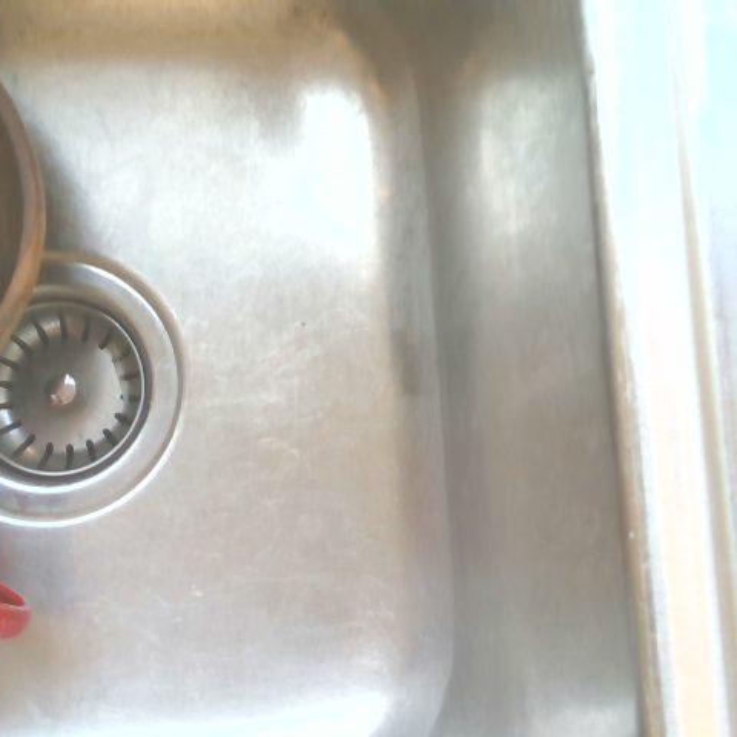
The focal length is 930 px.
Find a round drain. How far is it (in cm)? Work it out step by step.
Location: (59, 406)
Edges: (11, 464), (118, 323)
Apparent size = √((118 − 11)² + (464 − 323)²) = 177 px
Actual size ≈ 7.4 cm
Depth = focal length × actual size / apparent size = 930 × 7.4 / 177 = 38.9 cm
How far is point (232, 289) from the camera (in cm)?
40.3
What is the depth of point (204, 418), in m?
0.398
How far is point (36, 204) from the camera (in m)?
0.352
